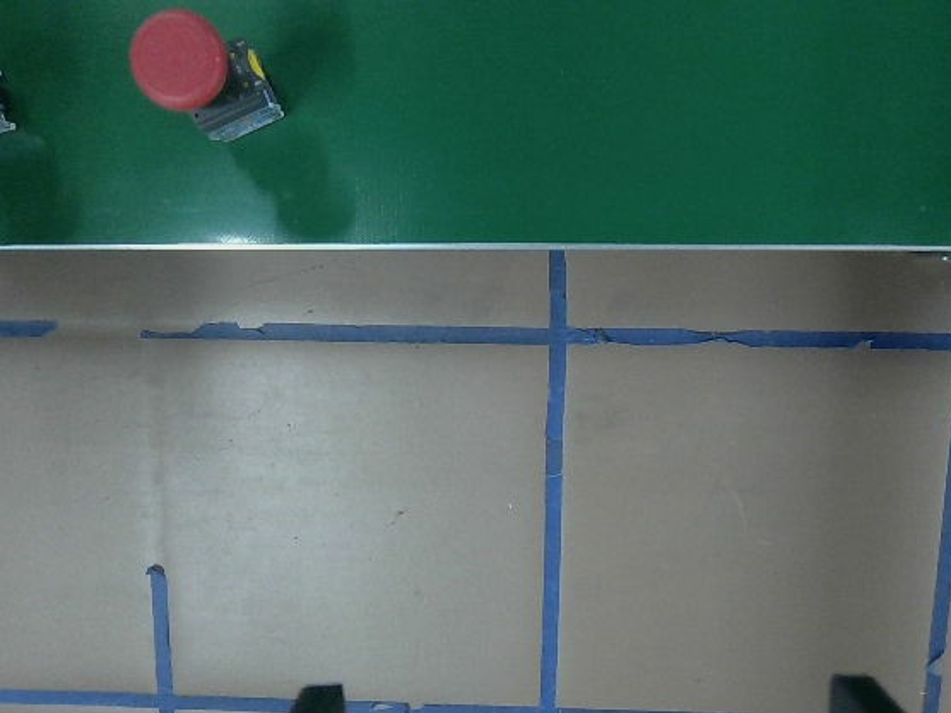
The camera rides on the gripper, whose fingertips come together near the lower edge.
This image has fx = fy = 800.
The axial distance from the jaws to the red button at (182, 60) is 18.9 cm.
Going by the hand-eye camera, the hand must shift toward the red button at (182, 60) up.
Relative to the jaws, the side-to-side position of the red button at (182, 60) is 15.4 cm to the left.
